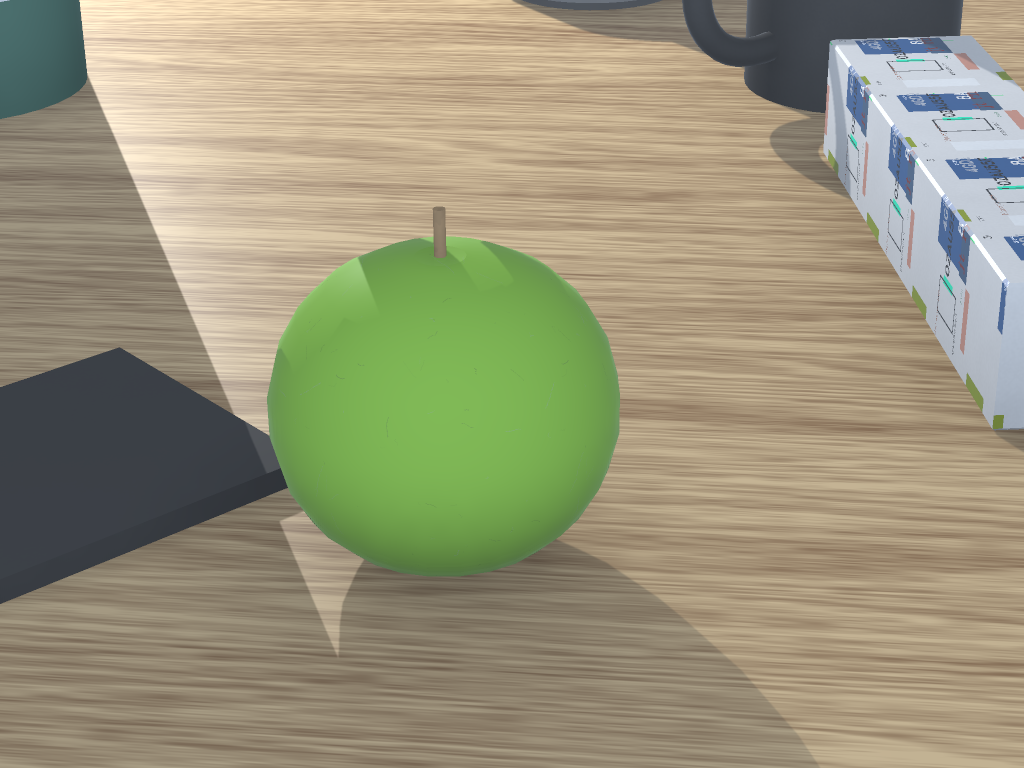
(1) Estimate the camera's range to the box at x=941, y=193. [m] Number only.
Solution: 0.53
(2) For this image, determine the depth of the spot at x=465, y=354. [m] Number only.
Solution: 0.40
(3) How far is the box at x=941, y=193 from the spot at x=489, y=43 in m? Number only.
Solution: 0.29
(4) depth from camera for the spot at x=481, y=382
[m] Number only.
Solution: 0.39
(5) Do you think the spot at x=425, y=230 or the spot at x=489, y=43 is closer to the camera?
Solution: spot at x=425, y=230
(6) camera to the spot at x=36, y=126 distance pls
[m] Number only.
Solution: 0.69
